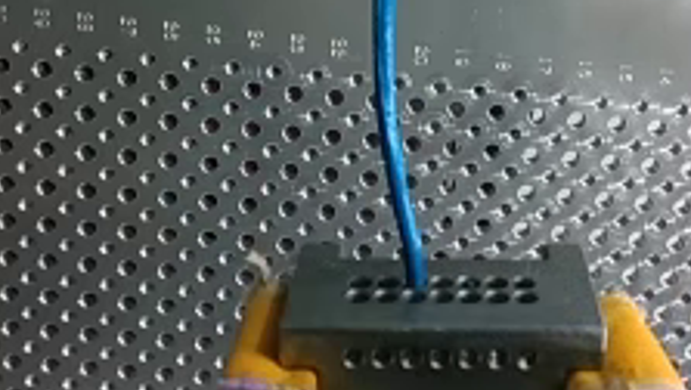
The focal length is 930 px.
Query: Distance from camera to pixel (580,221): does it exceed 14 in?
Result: yes
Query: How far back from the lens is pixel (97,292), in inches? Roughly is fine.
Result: I'd estimate 20 in.
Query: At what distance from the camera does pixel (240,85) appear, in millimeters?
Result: 458 mm from the camera.
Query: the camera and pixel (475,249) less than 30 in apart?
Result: yes
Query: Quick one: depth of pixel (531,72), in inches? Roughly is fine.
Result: I'd estimate 17 in.
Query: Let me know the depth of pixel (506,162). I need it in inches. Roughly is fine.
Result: Somewhere near 18 in.
